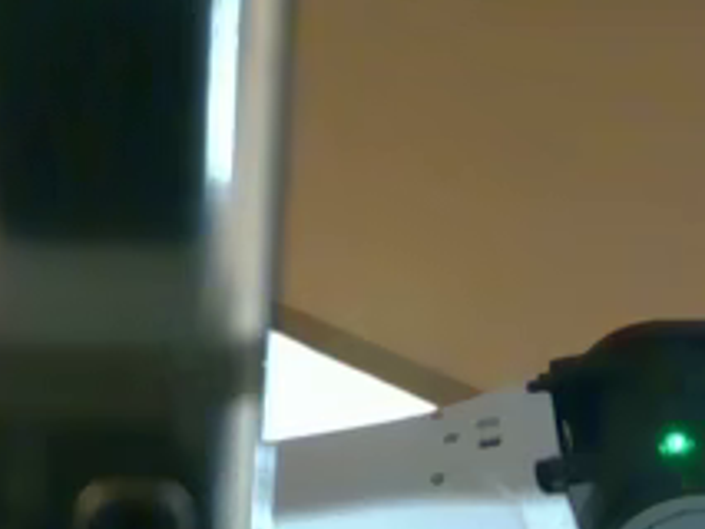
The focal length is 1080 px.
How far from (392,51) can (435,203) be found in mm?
139

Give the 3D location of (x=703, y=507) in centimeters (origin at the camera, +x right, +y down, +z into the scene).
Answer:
(10.3, 7.2, 35.8)

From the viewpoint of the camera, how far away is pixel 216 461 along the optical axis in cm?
6.2

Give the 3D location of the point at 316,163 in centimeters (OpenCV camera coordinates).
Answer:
(-3.4, -9.0, 95.4)

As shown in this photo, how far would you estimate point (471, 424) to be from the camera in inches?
16.23

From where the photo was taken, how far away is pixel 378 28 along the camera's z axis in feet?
2.960

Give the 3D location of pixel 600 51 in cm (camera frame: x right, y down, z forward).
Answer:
(19.6, -17.4, 90.1)

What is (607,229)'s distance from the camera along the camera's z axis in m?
0.956

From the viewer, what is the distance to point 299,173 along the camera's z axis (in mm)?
957

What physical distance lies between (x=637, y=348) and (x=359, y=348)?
618 millimetres

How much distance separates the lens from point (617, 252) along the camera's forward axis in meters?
0.963

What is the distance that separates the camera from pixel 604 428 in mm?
391

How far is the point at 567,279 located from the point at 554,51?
19.9 cm

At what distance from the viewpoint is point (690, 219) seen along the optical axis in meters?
0.948

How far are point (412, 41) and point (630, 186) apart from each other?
0.216 metres

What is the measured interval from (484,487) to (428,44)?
0.574m

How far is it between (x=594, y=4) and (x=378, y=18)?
169 millimetres

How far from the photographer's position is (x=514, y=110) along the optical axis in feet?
3.030
